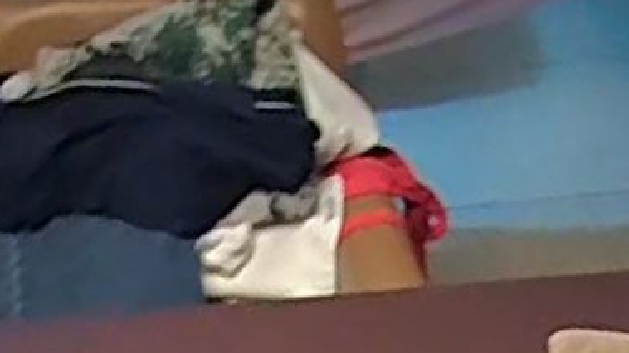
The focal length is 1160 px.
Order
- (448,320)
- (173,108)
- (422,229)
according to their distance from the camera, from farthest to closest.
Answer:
(422,229), (173,108), (448,320)

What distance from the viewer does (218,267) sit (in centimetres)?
125.0

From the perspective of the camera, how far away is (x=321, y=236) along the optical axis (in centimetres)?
125.8

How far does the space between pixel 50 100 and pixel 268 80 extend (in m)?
0.263

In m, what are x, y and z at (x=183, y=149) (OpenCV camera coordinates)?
(-0.139, -0.028, 1.254)

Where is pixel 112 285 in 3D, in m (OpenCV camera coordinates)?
(-0.202, 0.110, 1.173)

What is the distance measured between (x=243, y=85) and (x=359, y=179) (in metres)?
0.177

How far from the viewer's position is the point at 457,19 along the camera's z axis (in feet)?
9.161

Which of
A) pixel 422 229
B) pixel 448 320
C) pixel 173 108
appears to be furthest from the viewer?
pixel 422 229

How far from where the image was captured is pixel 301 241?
1257mm

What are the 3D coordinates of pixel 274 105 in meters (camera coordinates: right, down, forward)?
(-0.043, -0.077, 1.267)

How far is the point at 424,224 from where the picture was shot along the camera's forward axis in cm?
140.6

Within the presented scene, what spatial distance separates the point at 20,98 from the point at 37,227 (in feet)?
0.616

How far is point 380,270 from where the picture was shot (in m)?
1.213

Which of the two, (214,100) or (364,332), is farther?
(214,100)

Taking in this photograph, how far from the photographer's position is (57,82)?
135.3cm

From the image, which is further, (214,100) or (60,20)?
(60,20)

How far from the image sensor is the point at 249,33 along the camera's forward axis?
1272 mm

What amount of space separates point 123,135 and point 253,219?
0.161m

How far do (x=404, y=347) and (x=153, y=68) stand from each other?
0.505m

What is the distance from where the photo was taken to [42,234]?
122.7cm

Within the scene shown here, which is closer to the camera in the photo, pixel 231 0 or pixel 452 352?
pixel 452 352

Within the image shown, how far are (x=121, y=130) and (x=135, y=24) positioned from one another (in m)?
0.159
